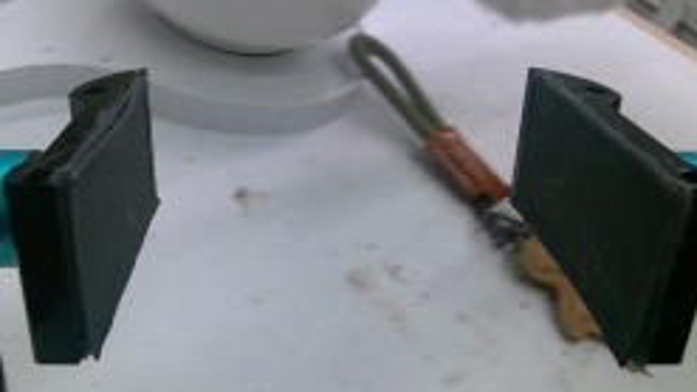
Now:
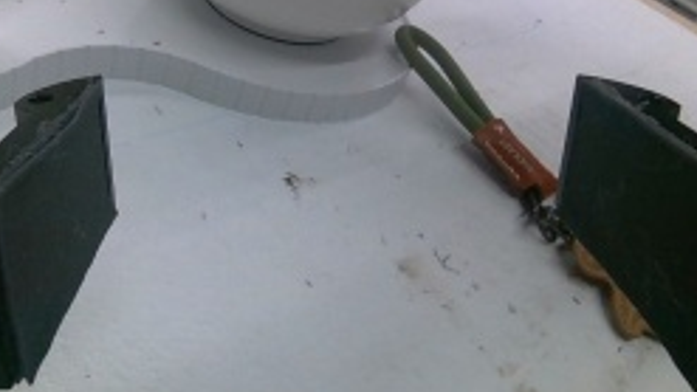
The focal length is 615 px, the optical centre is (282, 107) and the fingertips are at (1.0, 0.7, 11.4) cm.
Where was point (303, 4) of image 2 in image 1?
[252, 17]
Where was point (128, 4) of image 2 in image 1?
[76, 19]
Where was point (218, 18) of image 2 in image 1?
[168, 31]
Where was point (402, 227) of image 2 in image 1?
[353, 238]
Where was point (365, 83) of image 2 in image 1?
[318, 94]
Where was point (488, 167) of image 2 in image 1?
[439, 174]
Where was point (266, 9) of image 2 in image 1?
[217, 21]
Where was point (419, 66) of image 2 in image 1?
[372, 74]
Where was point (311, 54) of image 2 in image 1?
[264, 66]
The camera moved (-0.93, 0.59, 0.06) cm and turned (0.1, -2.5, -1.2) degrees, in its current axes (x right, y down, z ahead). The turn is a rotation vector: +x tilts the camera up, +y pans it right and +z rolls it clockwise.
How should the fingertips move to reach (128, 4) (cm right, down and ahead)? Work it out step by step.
In image 1: (76, 19)
Lens distortion: small
Corrected for the turn = (76, 19) rotated by (-0.1, 2.5, 1.2) degrees = (107, 17)
Shift in x = 107 − 128 = -21 px
Pixels from centre = 107 − 282 = -175 px
Depth = (focal length × move right − pixels from centre × move ahead) / shift = (615 × (-0.93) − (-175) × 0.06) / (-21) = (-571.95 − (-10.5)) / (-21) = -561.45 / (-21) = 26.7 cm
Right of the camera = (x − centre x) × depth / focal length = (128 − 282) × 26.7 / 615 = -6.7 cm
Down from the camera = (y − centre y) × depth / focal length = (4 − 107) × 26.7 / 615 = -4.5 cm
From the fingertips = (right, down, depth) − fingertips = (-6.7, -4.5, 26.7) − (1.0, 0.7, 11.4) = (-7.7, -5.2, 15.3) cm
Between the fingers? no
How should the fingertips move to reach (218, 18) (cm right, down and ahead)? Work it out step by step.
In image 1: (168, 31)
Lens distortion: small
Corrected for the turn = (168, 31) rotated by (-0.1, 2.5, 1.2) degrees = (197, 31)
Shift in x = 197 − 218 = -21 px
Pixels from centre = 197 − 282 = -85 px
Depth = (focal length × move right − pixels from centre × move ahead) / shift = (615 × (-0.93) − (-85) × 0.06) / (-21) = (-571.95 − (-5.1)) / (-21) = -566.85 / (-21) = 27.0 cm
Right of the camera = (x − centre x) × depth / focal length = (218 − 282) × 27.0 / 615 = -2.8 cm
Down from the camera = (y − centre y) × depth / focal length = (18 − 107) × 27.0 / 615 = -3.9 cm
From the fingertips = (right, down, depth) − fingertips = (-2.8, -3.9, 27.0) − (1.0, 0.7, 11.4) = (-3.8, -4.6, 15.6) cm
Between the fingers? no
